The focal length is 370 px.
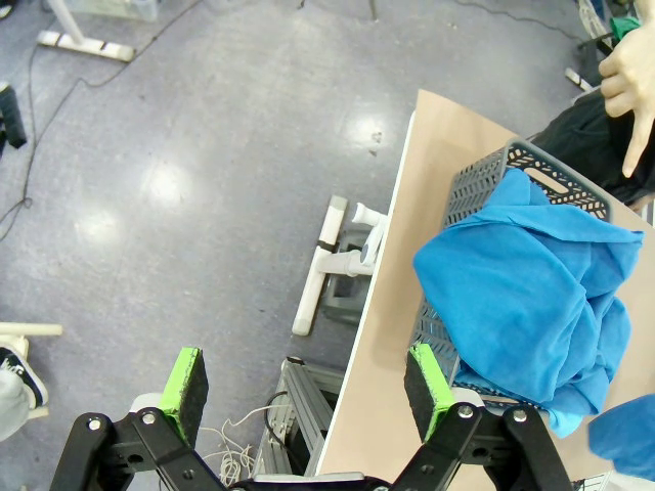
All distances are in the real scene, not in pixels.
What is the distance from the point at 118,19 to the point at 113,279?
107.1 cm

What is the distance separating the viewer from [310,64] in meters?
1.338

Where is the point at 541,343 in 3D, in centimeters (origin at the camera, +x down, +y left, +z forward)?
(8.6, -19.1, 28.8)

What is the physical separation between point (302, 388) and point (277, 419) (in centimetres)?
30.8

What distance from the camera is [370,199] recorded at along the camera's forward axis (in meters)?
1.374

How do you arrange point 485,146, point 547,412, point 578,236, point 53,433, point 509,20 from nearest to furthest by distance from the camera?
point 578,236
point 547,412
point 485,146
point 53,433
point 509,20

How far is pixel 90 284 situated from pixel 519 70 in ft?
7.080

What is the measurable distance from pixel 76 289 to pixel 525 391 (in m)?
1.362

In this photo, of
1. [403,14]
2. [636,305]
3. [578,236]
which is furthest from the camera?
[403,14]

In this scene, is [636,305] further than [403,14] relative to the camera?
No

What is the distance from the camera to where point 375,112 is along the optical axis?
139.1 centimetres

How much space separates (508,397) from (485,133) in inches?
14.64

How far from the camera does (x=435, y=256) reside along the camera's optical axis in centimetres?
36.1

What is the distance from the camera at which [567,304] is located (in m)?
0.278

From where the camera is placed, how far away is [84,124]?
113.8 cm

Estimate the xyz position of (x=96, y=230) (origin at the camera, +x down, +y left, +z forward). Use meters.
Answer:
(-0.058, 0.825, 1.142)

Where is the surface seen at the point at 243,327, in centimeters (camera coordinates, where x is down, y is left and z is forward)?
(28.2, 29.9, 125.3)

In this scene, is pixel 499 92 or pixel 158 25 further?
pixel 499 92

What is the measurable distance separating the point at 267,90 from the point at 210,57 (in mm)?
269

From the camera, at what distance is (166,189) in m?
1.206

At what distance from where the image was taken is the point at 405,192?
0.469 meters

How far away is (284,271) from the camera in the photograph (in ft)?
4.240
